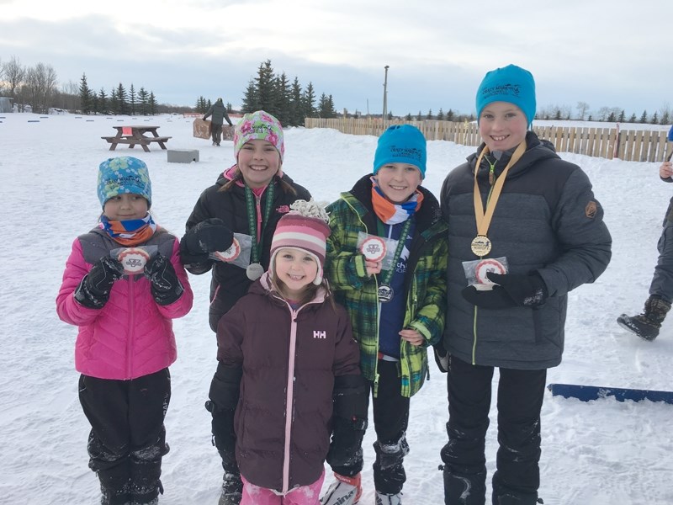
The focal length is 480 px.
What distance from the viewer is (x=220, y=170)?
45.3 ft

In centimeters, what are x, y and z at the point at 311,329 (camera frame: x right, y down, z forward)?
(-11, 34, 212)

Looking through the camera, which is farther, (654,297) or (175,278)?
(654,297)

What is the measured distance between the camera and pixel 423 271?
2396mm

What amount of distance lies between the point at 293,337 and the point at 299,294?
21 cm

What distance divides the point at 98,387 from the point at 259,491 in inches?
36.2

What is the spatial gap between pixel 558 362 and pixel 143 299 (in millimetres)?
2010

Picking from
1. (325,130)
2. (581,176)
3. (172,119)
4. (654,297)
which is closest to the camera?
(581,176)

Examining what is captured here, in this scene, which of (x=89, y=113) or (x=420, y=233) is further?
(x=89, y=113)

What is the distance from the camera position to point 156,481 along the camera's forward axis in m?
2.42

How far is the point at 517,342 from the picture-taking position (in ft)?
7.27

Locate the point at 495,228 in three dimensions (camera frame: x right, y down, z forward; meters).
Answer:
(0.74, -0.11, 2.22)

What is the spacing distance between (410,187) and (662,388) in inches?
108

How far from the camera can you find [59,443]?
282 cm

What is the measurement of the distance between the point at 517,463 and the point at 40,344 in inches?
147

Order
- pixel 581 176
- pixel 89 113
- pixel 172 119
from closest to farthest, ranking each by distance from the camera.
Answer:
pixel 581 176
pixel 172 119
pixel 89 113

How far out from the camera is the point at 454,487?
95.5 inches

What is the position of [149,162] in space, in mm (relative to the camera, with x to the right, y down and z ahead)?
(-5711, -2734, 14555)

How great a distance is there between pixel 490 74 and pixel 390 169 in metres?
0.64

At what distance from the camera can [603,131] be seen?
1557 cm

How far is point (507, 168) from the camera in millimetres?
2197

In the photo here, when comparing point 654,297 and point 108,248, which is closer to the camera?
point 108,248

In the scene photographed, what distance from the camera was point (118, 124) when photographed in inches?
1396
